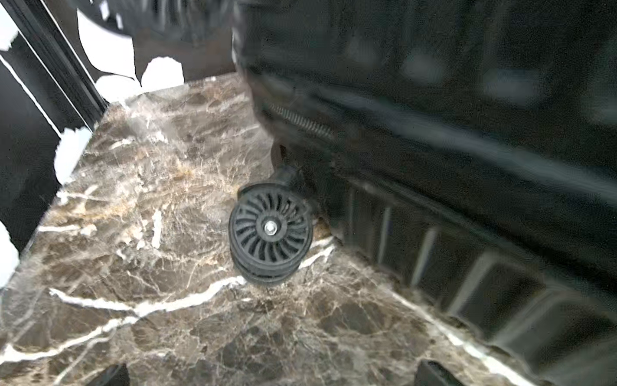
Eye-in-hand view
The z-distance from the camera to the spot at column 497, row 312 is 0.129 m.
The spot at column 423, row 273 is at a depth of 0.147 m.
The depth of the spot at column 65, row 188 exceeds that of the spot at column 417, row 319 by 0.108 m.
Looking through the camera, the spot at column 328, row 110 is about 0.120 m away.
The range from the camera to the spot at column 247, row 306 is 0.187 m.
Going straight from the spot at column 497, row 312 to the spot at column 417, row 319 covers 0.056 m.
